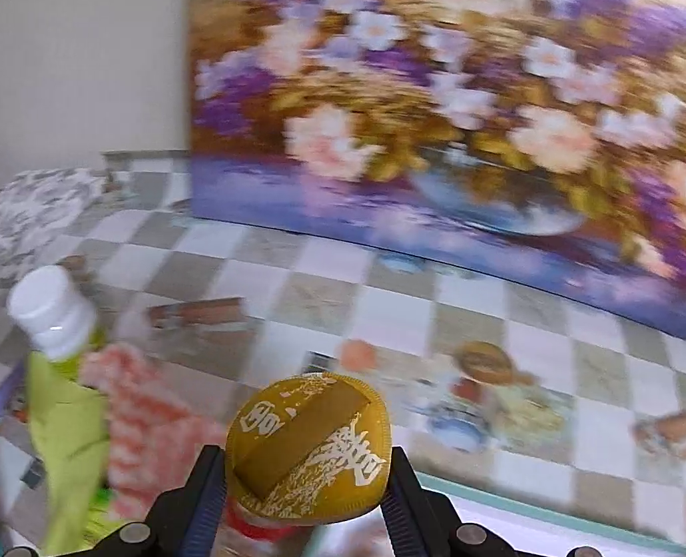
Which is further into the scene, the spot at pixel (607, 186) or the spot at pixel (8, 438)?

The spot at pixel (607, 186) is further away.

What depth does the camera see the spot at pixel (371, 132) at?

I'd estimate 35.3 cm.

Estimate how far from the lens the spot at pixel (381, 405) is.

About 11.5 cm.

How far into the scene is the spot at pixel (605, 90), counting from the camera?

27.6 cm from the camera.

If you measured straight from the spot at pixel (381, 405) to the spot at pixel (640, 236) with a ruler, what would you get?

approx 35.5 cm

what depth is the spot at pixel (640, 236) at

The spot at pixel (640, 236) sits about 31.9 cm away.

